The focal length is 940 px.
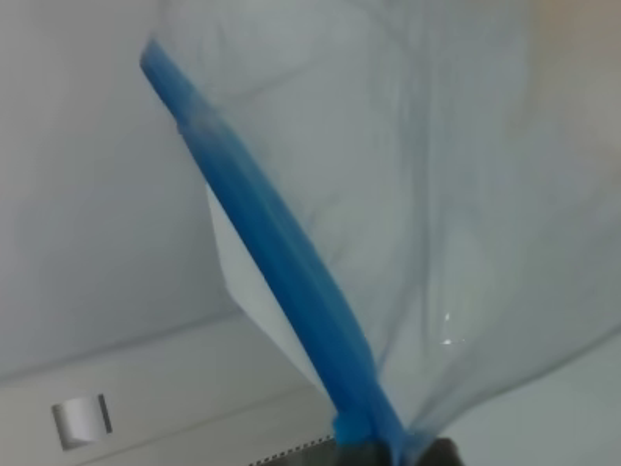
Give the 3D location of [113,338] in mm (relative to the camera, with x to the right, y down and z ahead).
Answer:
(-194, 105, 942)

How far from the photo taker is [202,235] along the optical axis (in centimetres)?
92.7

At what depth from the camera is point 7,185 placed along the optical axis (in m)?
0.834

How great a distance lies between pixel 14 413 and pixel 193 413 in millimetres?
227

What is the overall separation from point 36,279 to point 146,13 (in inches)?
10.65

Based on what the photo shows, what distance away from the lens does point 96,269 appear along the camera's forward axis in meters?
0.910

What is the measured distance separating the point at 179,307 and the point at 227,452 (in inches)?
17.57

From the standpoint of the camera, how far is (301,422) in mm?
1365

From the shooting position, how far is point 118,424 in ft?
4.178

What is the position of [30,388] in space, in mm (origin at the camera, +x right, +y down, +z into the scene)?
(-357, 200, 1227)

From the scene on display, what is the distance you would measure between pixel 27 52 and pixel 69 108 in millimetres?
57

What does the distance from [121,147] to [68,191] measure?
62 millimetres

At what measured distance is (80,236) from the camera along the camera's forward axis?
2.907 ft

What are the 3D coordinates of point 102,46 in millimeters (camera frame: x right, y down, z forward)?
(-172, -154, 802)

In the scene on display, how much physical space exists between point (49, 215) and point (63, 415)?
0.473 m

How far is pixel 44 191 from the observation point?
33.46 inches

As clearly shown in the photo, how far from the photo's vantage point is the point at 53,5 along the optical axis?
777mm

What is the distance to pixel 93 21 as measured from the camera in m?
0.791
